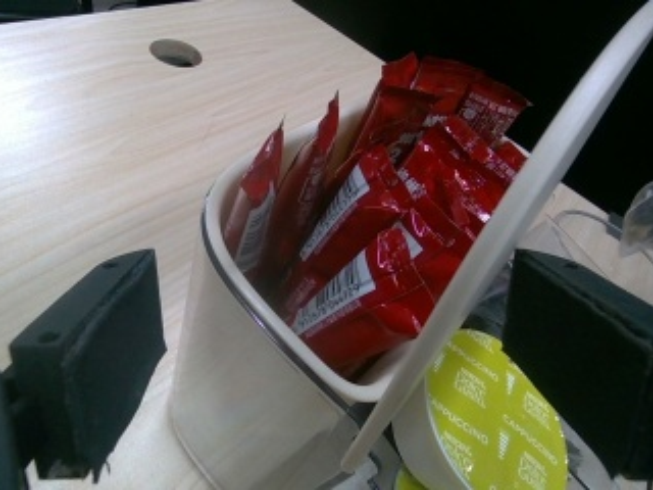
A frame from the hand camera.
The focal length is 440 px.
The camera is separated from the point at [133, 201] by 280mm.
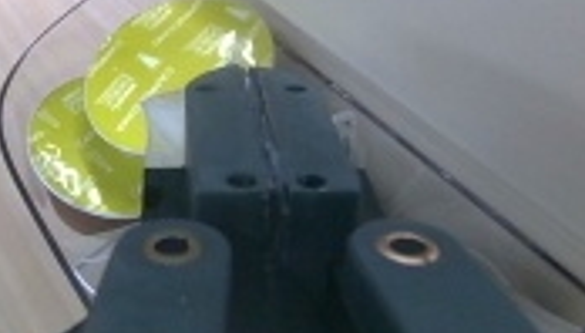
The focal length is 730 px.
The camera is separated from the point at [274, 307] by 87mm.
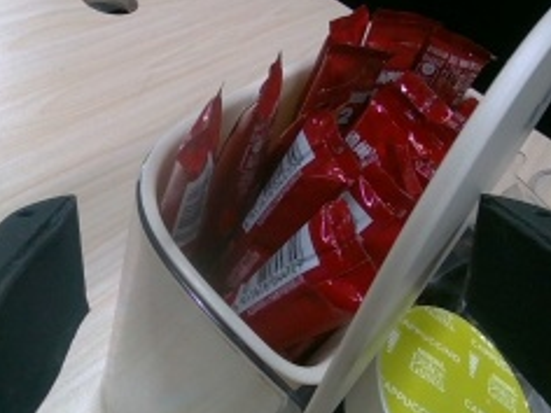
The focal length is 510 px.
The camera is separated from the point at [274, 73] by 138mm.
